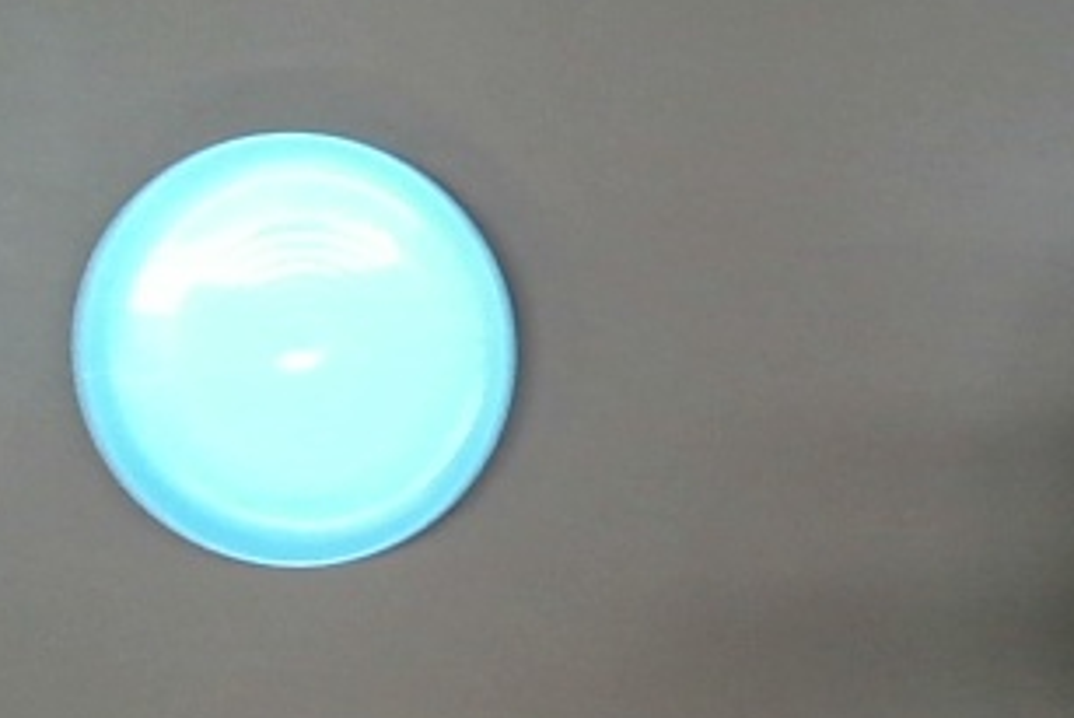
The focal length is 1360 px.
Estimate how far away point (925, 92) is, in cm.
59.5
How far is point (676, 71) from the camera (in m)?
0.59
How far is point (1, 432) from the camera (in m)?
0.60
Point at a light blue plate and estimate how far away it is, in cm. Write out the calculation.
Pixel: (295, 334)
Edges: (75, 350), (512, 350)
Size in pixels = 512 - 75 = 437 px
Actual size ≈ 18.8 cm
Depth = focal length * actual size / size in pixels = 1360 * 18.8 / 437 = 58.5 cm
